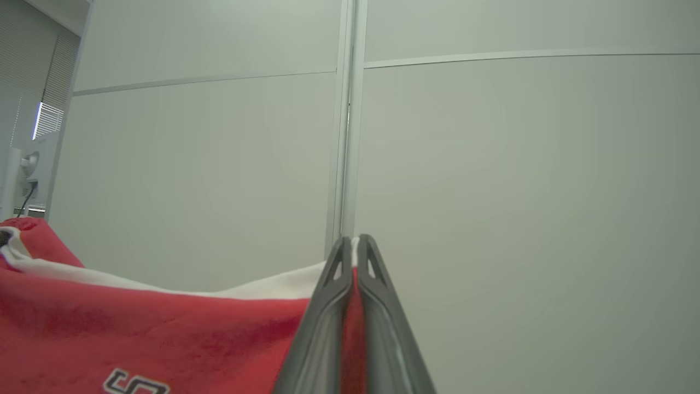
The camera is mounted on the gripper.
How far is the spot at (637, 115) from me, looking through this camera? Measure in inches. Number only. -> 22.7
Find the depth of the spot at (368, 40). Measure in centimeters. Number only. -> 73.7
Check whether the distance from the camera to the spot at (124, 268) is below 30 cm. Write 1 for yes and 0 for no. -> 0
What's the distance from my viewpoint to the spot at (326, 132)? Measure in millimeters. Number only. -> 721
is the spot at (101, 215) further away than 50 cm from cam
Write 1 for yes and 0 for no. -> 1
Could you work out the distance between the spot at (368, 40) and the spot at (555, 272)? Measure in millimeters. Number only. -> 742
